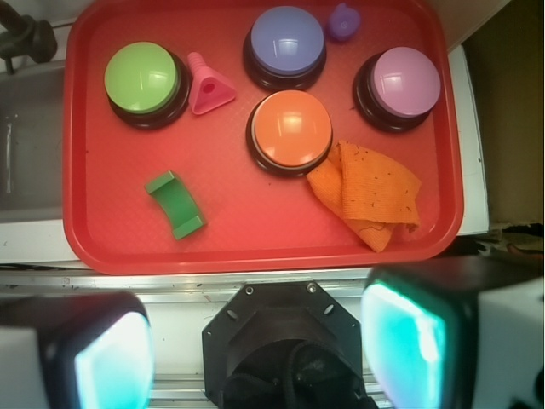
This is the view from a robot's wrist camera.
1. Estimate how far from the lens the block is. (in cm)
Approx. 26.7 cm.
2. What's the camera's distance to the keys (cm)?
I don't see the keys anywhere in the frame.
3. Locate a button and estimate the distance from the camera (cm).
x=142, y=83, 25.8 cm
